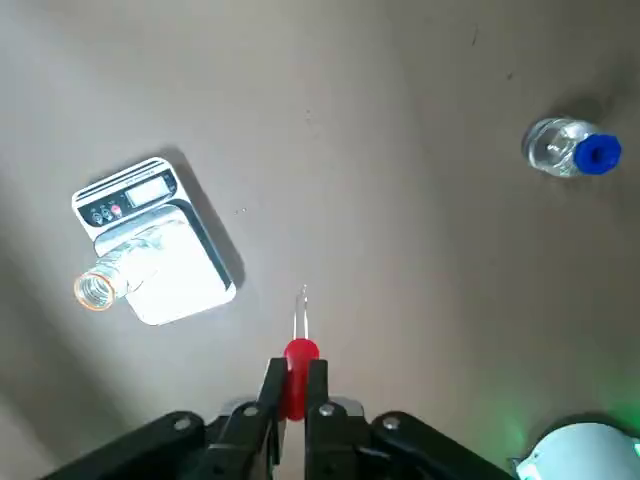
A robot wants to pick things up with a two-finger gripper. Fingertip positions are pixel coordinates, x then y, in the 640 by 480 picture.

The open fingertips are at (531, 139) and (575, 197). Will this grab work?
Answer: No

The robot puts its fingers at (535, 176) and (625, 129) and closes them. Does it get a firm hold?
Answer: Yes

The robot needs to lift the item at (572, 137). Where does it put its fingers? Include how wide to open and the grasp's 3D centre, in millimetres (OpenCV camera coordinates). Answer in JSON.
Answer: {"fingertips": [[555, 187], [604, 114]], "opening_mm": 76, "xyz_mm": [248, -86, 369]}

